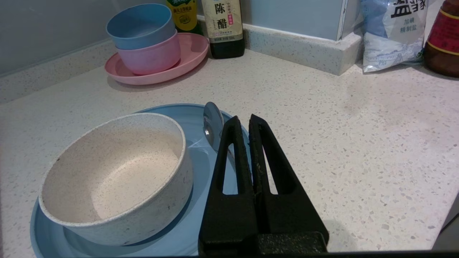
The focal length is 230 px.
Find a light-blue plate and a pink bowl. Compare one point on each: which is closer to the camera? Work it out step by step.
Light-blue plate: at (200, 168), depth ≈ 23.4 cm
Pink bowl: at (150, 55), depth ≈ 38.3 cm
Comparison: 23.4 < 38.3
Closer to the camera: light-blue plate
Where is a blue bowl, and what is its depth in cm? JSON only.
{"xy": [140, 24], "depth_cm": 43.4}
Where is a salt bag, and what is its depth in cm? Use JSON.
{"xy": [393, 32], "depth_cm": 30.3}
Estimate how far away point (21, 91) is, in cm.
43.6
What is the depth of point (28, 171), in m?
0.28
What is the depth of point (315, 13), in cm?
33.4
